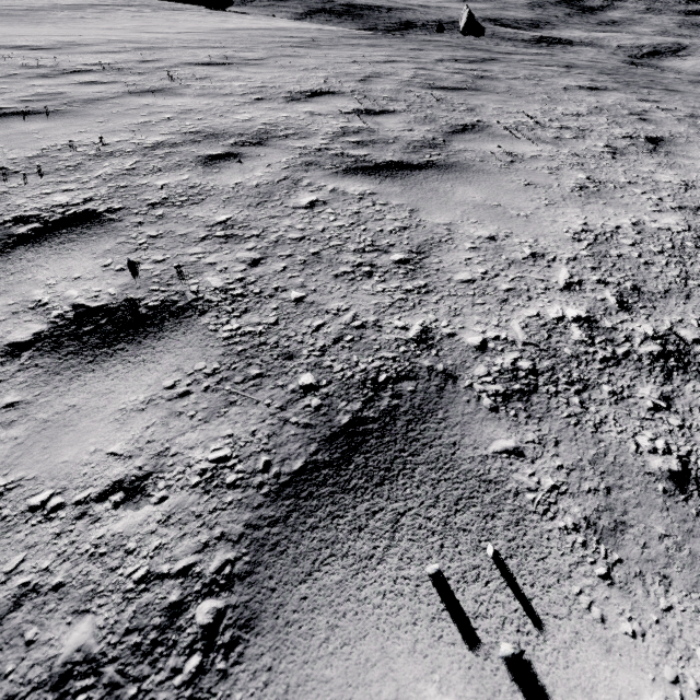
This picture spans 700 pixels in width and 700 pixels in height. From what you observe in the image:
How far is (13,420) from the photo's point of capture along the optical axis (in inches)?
44.9

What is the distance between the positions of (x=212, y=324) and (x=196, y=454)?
60 centimetres

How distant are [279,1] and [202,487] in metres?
107

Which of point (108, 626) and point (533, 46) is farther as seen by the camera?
point (533, 46)

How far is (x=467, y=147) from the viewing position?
11.3ft

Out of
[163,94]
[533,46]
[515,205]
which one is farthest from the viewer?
[533,46]

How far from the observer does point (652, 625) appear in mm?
825

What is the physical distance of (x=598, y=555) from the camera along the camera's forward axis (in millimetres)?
926

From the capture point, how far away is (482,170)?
2951mm

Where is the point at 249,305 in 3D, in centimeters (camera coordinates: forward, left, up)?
(158, 45, 20)

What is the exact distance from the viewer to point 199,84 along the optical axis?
5070mm

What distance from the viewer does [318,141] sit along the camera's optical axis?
3.30 m

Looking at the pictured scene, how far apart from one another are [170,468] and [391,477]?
67 cm

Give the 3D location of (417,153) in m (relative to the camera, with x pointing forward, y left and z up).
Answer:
(3.19, -0.61, 1.79)

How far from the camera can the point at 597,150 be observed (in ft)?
11.8

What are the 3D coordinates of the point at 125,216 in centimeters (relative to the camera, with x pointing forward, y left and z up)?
(210, 135, 80)

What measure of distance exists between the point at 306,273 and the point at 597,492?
1.45m

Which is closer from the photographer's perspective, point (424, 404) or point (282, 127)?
point (424, 404)

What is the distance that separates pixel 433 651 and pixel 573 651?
0.32m

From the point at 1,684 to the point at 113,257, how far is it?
1.66m

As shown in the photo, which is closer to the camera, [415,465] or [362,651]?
[362,651]

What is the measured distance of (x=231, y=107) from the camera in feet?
13.4

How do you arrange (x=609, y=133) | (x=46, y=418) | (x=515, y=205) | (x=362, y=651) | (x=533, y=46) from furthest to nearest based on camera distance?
(x=533, y=46)
(x=609, y=133)
(x=515, y=205)
(x=46, y=418)
(x=362, y=651)
